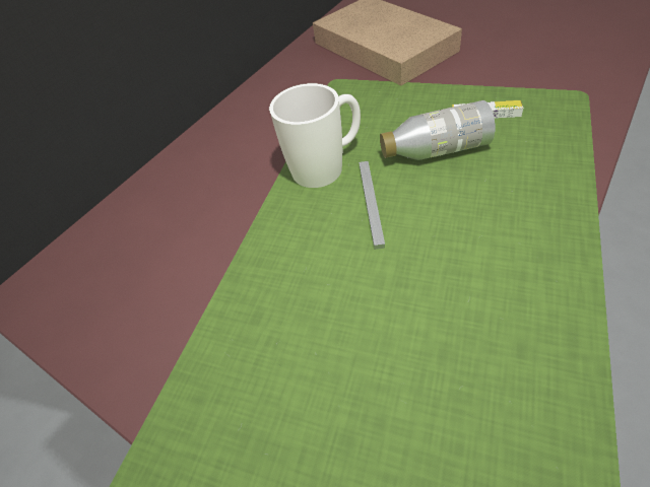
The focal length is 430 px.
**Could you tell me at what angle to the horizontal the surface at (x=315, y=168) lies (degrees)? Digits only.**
85

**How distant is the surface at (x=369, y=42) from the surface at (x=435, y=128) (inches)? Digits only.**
10.1

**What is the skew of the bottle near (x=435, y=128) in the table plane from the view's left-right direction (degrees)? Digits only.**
11

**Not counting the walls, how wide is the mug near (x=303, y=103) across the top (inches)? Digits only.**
2.8

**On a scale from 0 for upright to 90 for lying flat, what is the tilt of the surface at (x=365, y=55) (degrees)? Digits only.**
0

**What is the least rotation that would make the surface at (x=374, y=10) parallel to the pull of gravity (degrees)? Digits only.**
90

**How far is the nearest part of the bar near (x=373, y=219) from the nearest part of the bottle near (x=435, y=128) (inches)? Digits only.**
0.8

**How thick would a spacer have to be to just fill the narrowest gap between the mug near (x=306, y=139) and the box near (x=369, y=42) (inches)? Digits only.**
5.9

